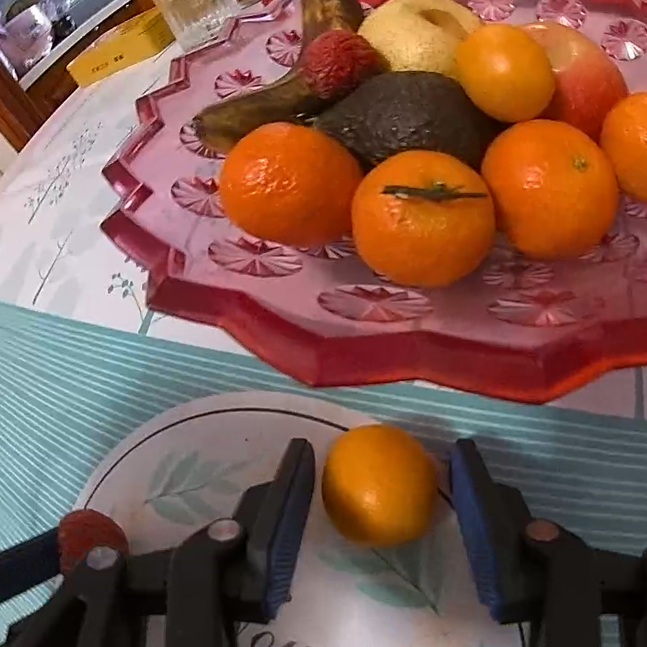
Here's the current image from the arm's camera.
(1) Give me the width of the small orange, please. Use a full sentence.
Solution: The small orange is approximately 3.2 centimeters in width.
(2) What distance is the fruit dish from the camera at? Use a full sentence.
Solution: The fruit dish has a depth from the camera of 6.7 centimeters.
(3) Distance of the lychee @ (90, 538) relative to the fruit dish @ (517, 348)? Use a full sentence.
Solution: The straight-line distance between the fruit dish and the lychee is 14.3 centimeters.
